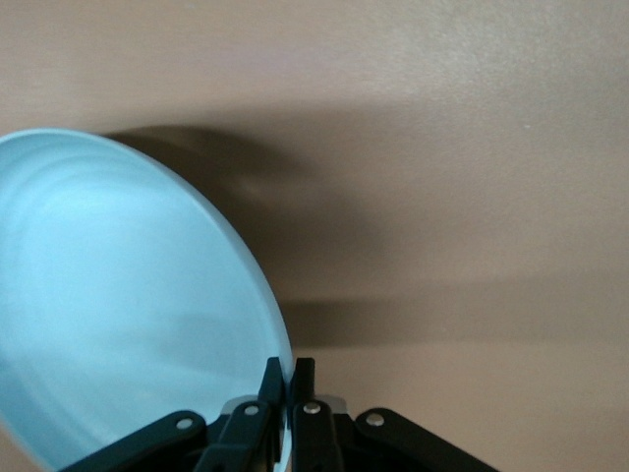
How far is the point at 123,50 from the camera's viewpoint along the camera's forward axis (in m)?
0.157

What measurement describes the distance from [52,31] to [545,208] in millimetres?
223

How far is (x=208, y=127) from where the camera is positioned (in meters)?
0.167

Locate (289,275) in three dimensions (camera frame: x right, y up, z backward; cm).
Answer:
(-1.4, -1.9, -18.9)

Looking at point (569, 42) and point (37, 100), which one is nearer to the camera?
point (569, 42)

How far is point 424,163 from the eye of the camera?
0.164 meters

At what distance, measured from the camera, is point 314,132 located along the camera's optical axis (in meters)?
0.164

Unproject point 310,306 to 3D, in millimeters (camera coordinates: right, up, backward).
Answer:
(-4, -35, -194)

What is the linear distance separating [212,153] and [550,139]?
14.4cm

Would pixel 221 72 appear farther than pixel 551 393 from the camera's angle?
No

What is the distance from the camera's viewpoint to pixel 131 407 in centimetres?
19.7

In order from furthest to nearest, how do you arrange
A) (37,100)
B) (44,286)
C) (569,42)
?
(44,286)
(37,100)
(569,42)

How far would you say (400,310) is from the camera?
0.618 ft

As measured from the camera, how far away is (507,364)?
0.193 metres

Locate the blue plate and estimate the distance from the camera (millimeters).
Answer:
(129, 306), 188 millimeters

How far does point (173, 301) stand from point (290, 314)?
0.058 m

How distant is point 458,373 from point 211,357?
0.126 metres

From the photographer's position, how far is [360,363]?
0.201 m
